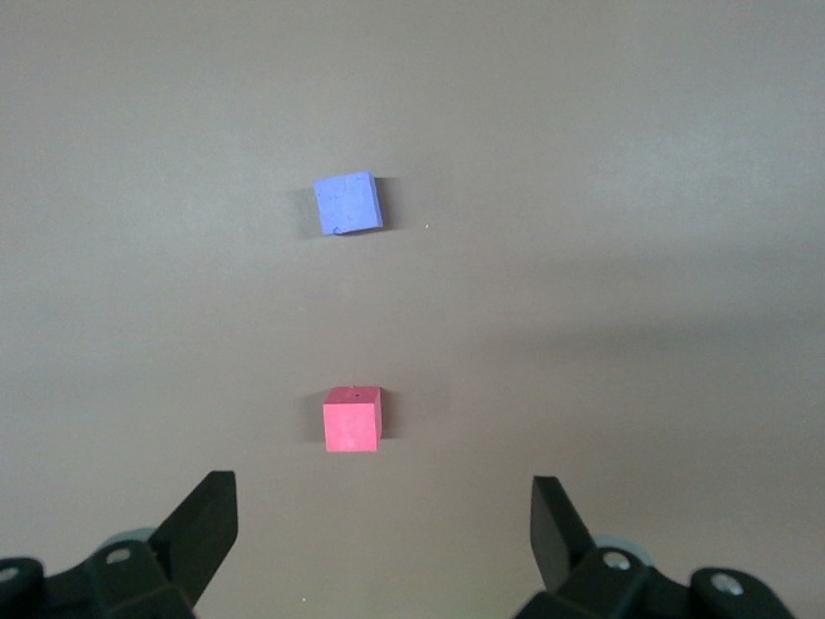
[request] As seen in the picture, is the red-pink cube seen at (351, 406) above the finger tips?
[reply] Yes.
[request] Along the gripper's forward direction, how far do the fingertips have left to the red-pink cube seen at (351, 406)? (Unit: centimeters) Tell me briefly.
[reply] 40.1 cm forward.
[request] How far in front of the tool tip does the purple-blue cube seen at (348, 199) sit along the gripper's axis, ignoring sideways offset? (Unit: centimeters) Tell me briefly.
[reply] Approximately 38.4 cm.
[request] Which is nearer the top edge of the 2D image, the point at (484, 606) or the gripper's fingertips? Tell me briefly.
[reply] The gripper's fingertips are nearer the top of the 2D image than the point at (484, 606).
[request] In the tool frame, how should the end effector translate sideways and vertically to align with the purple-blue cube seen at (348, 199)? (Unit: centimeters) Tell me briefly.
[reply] Shift 6.3 cm to the left and 15.3 cm up.
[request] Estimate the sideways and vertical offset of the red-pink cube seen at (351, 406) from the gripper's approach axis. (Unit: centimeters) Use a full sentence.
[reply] It's 6.5 cm to the left and 7.8 cm down in the gripper's frame.
